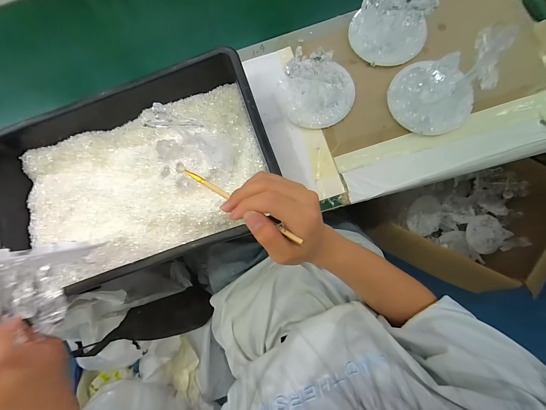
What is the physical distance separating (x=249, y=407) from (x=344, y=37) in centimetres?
59.3

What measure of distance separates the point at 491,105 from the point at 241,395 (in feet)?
1.966

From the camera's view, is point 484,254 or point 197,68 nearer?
point 197,68

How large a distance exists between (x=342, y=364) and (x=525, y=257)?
751mm

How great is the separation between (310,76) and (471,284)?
739mm

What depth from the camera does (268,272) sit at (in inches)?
17.77

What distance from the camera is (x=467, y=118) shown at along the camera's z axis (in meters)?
0.384

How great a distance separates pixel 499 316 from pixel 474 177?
2.132 feet

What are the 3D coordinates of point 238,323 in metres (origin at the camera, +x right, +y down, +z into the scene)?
(-0.063, 0.215, 0.432)

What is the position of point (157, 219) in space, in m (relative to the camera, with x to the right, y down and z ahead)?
(-0.176, 0.022, 0.363)

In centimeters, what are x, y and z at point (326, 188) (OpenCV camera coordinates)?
(8.8, -2.8, 39.7)

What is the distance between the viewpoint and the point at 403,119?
0.401 metres

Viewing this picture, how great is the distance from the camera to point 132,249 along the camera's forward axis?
0.366m

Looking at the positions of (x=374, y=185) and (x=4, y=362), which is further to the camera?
(x=374, y=185)

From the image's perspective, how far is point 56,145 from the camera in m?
0.405

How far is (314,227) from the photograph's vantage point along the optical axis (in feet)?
0.738

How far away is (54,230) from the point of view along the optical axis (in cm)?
38.0

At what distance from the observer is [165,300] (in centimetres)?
77.4

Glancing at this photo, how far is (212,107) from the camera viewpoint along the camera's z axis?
0.409 meters

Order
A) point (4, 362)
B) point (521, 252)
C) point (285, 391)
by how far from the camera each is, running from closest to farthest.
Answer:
point (4, 362) < point (285, 391) < point (521, 252)

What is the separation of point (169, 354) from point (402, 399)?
74.9 cm

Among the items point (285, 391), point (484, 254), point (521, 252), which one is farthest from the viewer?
point (484, 254)

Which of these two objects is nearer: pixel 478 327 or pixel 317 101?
pixel 478 327
